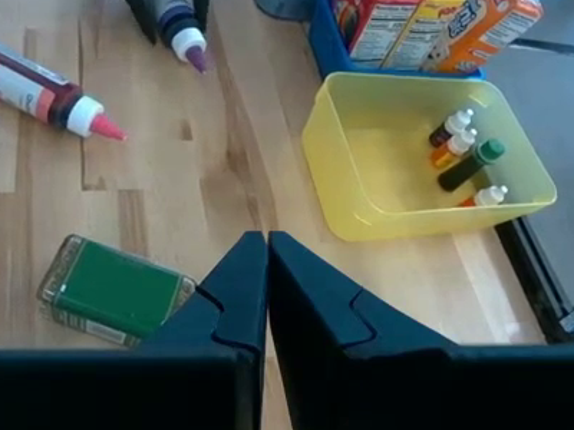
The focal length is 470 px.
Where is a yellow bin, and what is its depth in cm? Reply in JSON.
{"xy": [349, 179], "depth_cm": 33.1}
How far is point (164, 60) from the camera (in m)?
0.410
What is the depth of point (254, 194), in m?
0.367
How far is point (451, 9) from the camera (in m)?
0.372
